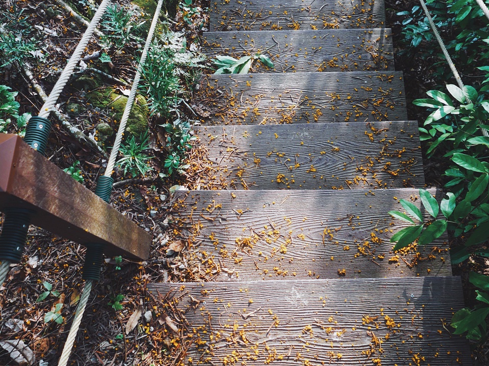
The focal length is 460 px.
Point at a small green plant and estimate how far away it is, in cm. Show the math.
Position in the image: (239, 63)
Opposite edges: (214, 65), (271, 60)
Size in pixels = √((271 − 214)² + (65 − 60)²) = 57 px
True size ≈ 28.6 cm
Depth = focal length × true size ÷ size in pixels = 460 × 28.6 ÷ 57 = 230.8 cm
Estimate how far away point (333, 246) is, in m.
1.694
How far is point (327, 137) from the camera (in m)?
1.966
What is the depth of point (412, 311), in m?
1.526
